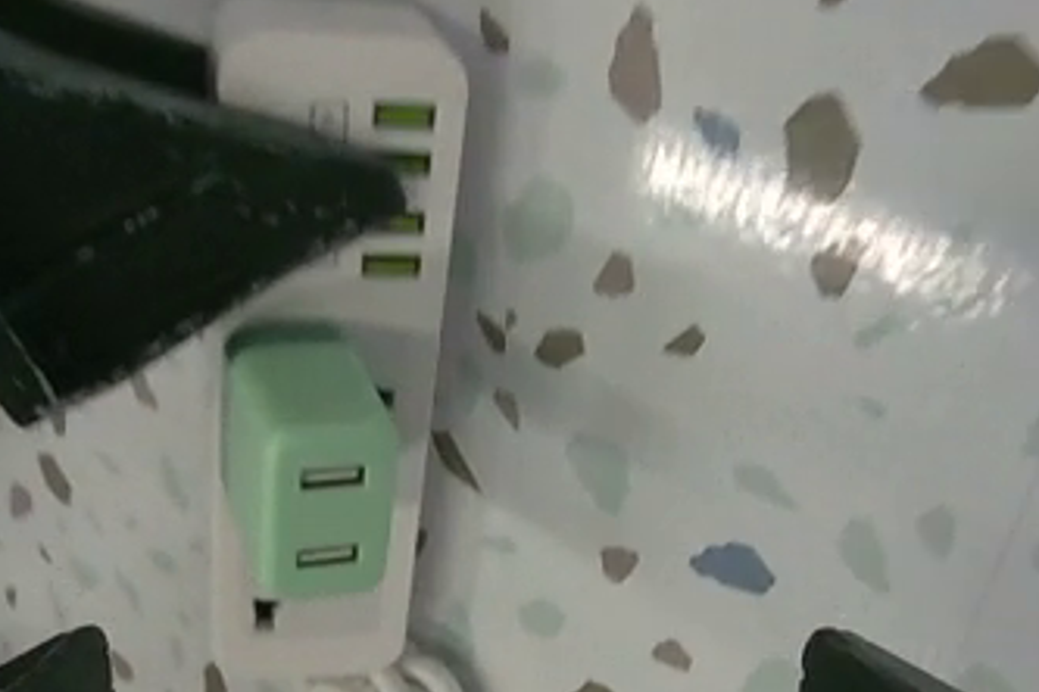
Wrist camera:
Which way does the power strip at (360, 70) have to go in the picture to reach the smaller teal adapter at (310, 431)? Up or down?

down

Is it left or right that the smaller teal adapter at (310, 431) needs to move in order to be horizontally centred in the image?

right

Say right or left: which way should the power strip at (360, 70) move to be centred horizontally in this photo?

right

